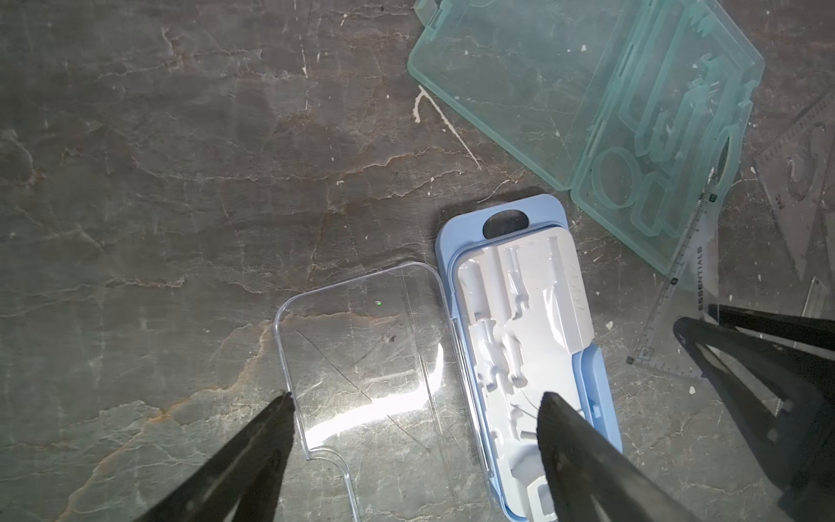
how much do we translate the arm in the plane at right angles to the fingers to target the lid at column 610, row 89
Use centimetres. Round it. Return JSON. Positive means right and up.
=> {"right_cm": 17, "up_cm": 9}
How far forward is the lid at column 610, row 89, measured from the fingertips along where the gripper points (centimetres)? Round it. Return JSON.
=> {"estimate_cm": 22}
